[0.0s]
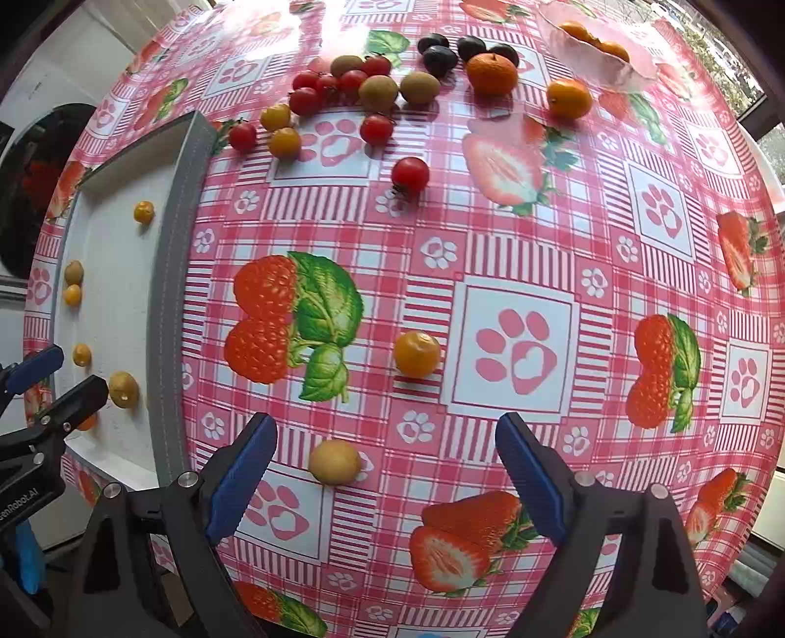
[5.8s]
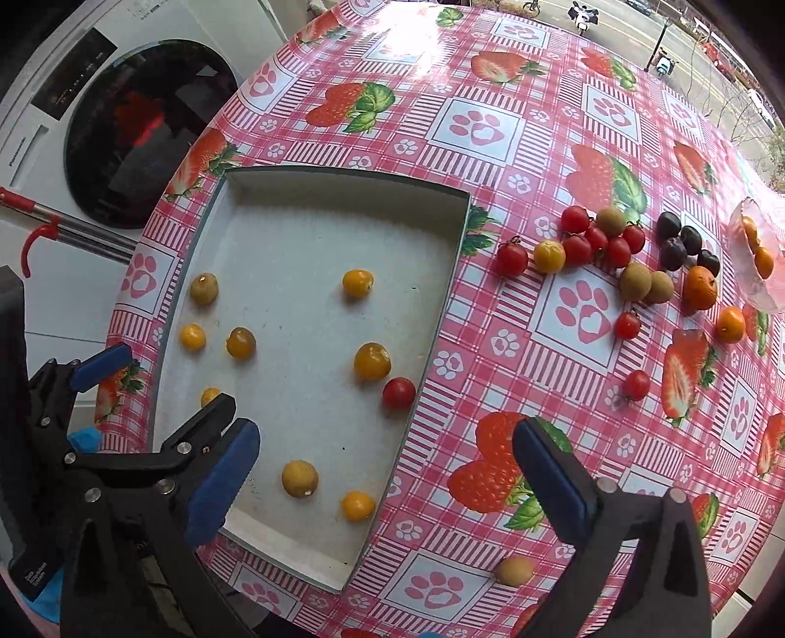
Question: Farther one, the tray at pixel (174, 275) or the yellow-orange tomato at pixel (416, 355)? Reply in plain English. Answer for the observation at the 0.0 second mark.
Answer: The tray is farther.

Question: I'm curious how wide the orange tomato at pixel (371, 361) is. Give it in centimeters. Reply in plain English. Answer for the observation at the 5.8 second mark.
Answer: Maybe 2.4 centimeters.

